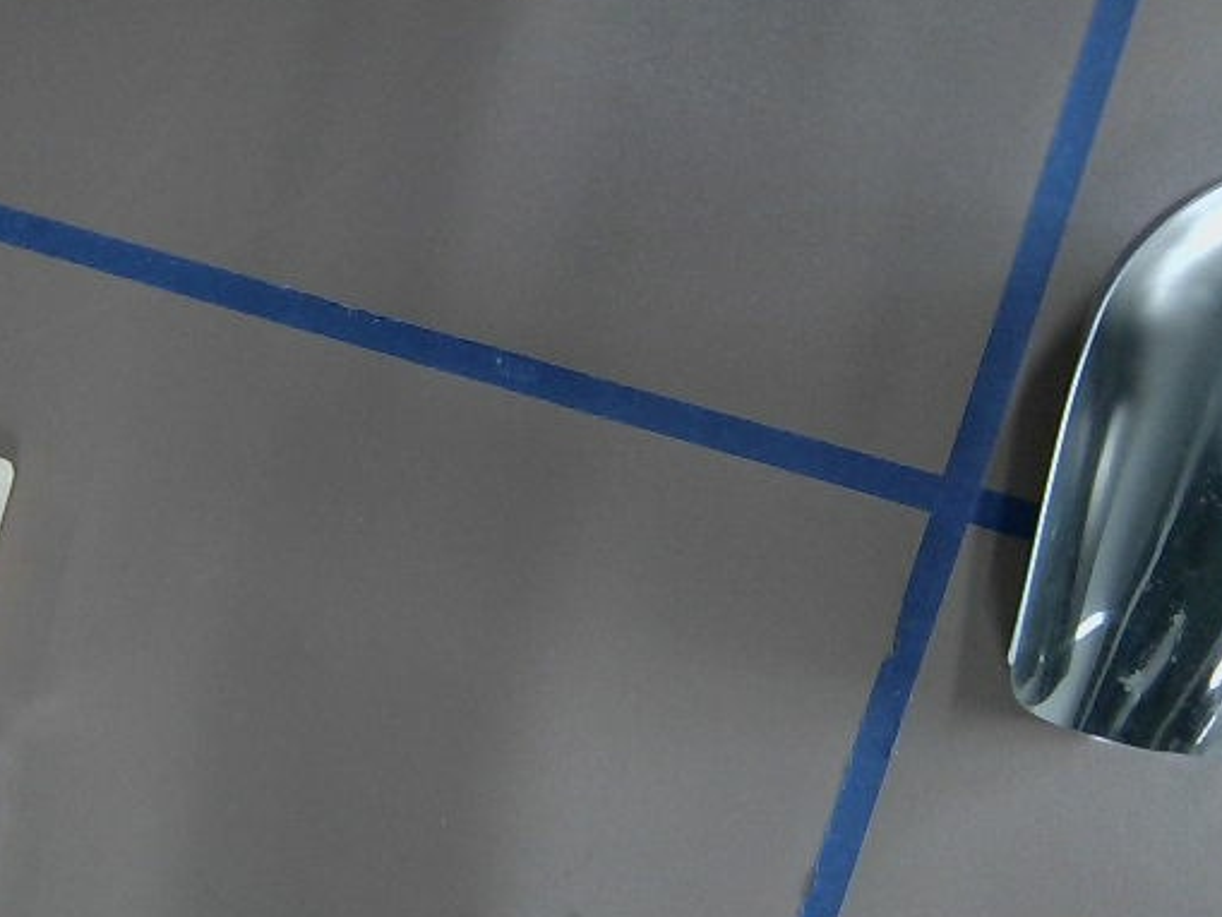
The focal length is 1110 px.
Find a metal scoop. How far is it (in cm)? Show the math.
Location: (1131, 622)
Edges: (1127, 255), (1127, 742)
Size in the image = 742 - 255 = 487 px
Actual size ≈ 12.2 cm
Distance from the camera = focal length × actual size / size in the image = 1110 × 12.2 / 487 = 27.8 cm
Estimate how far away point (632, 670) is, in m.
0.304
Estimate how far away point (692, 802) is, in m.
0.304
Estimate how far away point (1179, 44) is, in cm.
28.5
